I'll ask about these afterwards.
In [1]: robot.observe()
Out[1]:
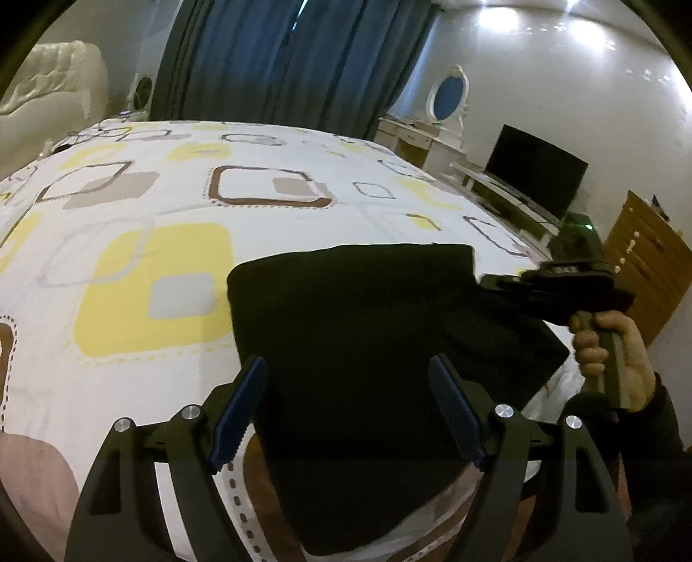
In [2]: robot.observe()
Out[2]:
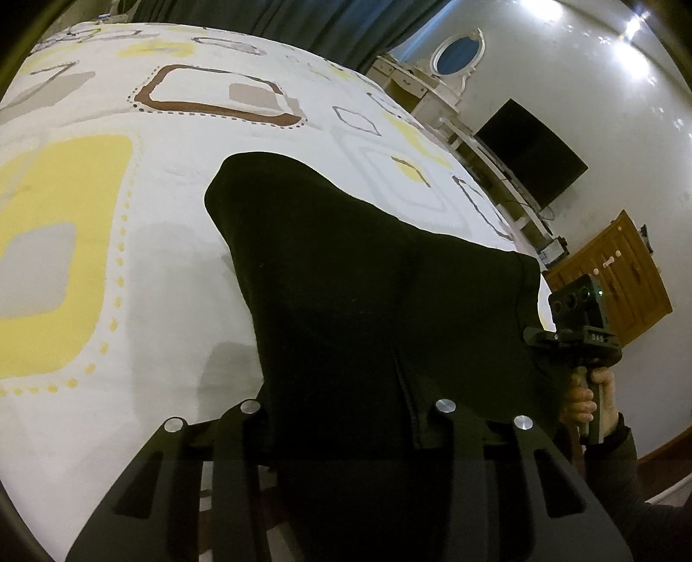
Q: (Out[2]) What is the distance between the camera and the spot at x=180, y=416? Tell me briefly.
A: Close to 0.09 m.
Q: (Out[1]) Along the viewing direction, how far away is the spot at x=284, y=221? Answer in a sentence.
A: It's about 0.38 m away.
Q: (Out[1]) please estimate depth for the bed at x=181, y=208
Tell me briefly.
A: Roughly 0.34 m.
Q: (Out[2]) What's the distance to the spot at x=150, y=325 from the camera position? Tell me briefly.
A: 0.10 m or so.
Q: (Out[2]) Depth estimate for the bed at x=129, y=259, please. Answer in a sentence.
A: The camera is 0.11 m from the bed at x=129, y=259.
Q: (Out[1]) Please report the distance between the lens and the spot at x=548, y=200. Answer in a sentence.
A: It's about 1.43 m away.
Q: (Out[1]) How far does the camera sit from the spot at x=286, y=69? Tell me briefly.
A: Depth: 2.07 m.
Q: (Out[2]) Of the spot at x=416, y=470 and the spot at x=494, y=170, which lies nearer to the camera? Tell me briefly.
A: Going with the spot at x=416, y=470.
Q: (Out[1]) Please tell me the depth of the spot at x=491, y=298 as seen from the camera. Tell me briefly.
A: Looks like 0.24 m.
